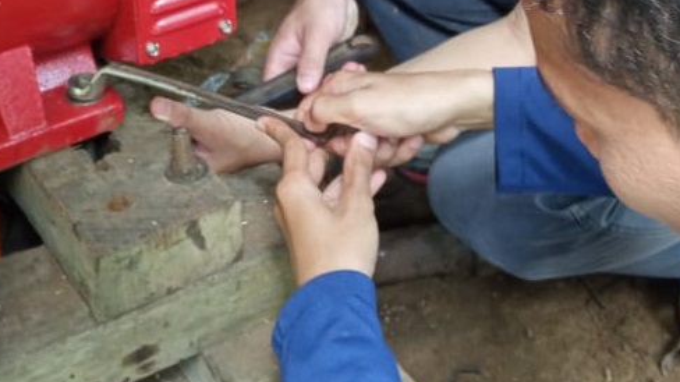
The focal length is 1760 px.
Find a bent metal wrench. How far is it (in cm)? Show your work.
Location: (186, 95)
Edge pixels: (73, 74), (358, 130)
Size in pixels = √((358 − 73)² + (130 − 74)²) = 290 px
Physical size ≈ 24.8 cm
Depth = focal length × physical size ÷ size in pixels = 1760 × 24.8 ÷ 290 = 150.5 cm
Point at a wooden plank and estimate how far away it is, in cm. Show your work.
Location: (127, 219)
Edge pixels: (10, 181), (240, 250)
Size in pixels = √((240 − 10)² + (250 − 181)²) = 240 px
Physical size ≈ 19.7 cm
Depth = focal length × physical size ÷ size in pixels = 1760 × 19.7 ÷ 240 = 144.5 cm
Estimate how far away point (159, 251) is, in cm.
141.1
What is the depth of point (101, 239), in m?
1.401
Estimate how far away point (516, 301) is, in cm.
205.3
